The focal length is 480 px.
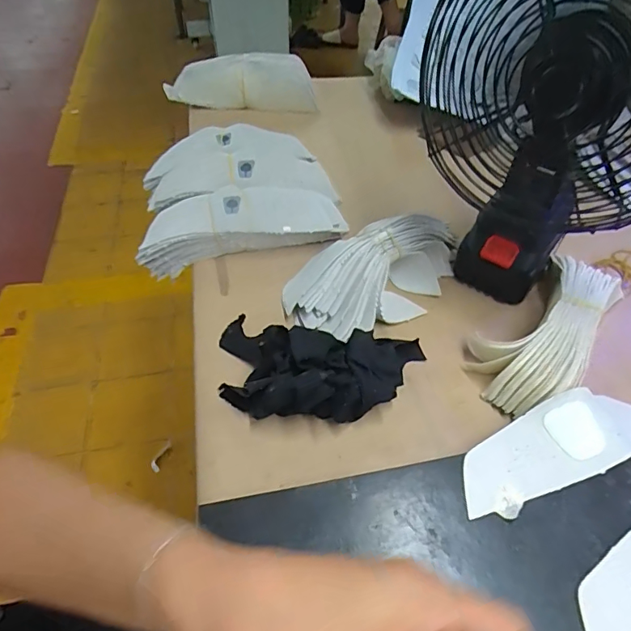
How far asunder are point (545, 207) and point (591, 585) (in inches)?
11.29

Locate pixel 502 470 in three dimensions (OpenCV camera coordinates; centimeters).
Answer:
(13.0, 10.8, 33.5)

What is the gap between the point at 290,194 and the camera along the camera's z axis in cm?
48.0

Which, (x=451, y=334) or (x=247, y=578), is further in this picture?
(x=451, y=334)

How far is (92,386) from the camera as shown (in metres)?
1.261

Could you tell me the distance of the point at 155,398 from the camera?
125.8cm

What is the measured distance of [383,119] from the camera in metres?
0.729

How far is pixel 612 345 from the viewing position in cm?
43.9

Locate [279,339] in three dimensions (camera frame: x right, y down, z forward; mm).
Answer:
(-31, 20, 410)

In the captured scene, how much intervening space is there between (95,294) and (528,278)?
4.370 feet

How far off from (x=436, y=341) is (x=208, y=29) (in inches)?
99.56

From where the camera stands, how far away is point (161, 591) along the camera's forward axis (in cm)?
18.6

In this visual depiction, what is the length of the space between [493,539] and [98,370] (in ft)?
3.890

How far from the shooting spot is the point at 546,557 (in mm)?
301

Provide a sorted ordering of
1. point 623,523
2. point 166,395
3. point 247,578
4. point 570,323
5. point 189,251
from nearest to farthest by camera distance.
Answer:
1. point 247,578
2. point 623,523
3. point 570,323
4. point 189,251
5. point 166,395

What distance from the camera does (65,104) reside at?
2.093m

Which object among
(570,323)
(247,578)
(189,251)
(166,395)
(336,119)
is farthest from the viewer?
(166,395)

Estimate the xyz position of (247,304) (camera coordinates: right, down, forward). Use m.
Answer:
(-0.065, -0.010, 0.459)

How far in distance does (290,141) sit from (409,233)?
0.631 ft

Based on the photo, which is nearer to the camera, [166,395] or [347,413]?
[347,413]

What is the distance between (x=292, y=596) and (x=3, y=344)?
1.438 meters

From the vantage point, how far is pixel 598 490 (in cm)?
32.8

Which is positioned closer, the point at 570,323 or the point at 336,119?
the point at 570,323
